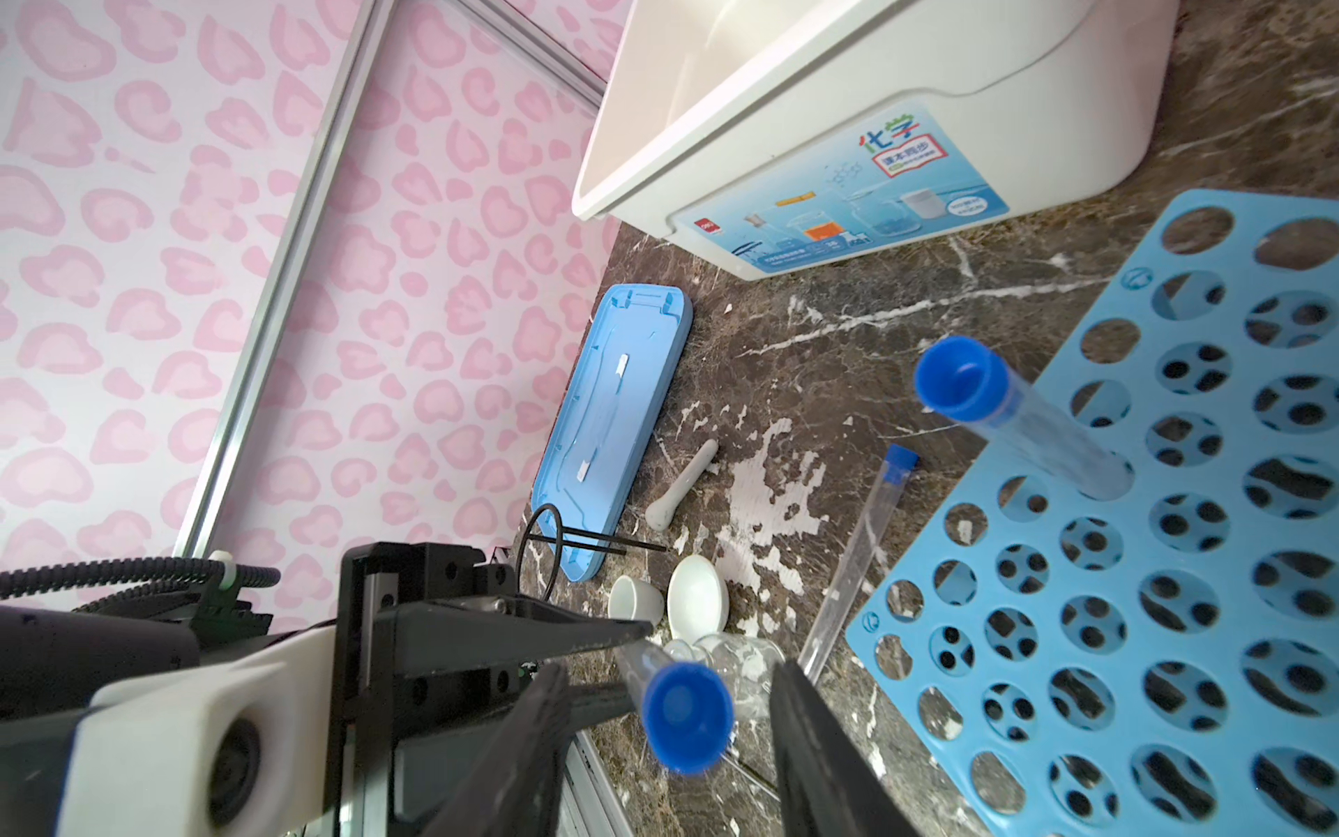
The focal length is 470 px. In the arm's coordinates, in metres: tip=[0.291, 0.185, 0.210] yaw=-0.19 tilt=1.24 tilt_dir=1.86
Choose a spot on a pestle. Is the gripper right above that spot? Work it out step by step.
Pestle: at (684, 482)
Going straight down, the gripper lands at: (977, 696)
Gap right in the image ~ -0.213 m
Gap up in the image ~ 0.163 m
Image right, in the arm's axes = (cos(yaw), sin(yaw)) = (cos(-0.19), sin(-0.19)) = (0.982, -0.189)
Image up, in the arm's axes = (-sin(yaw), cos(yaw)) = (0.189, 0.982)
Move = gap right * image right + gap up * image up = -0.213 * (0.982, -0.189) + 0.163 * (0.189, 0.982) = (-0.178, 0.200) m
New position = tip + move = (0.291, 0.185) + (-0.178, 0.200) = (0.113, 0.385) m
Distance to move = sqrt((-0.178)**2 + 0.200**2) = 0.268 m
Lined up (within 0.02 m)? 0.268 >= 0.02, so no
